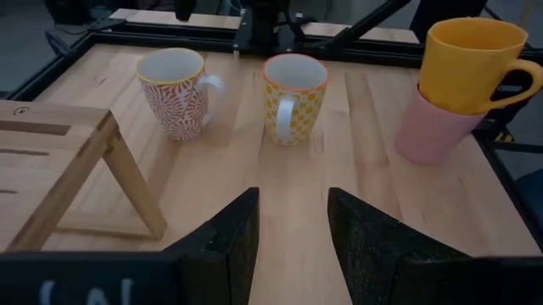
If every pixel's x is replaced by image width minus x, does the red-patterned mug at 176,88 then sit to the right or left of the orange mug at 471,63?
right
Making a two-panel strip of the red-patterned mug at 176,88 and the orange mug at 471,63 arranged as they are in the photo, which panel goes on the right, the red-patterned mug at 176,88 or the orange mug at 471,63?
the orange mug
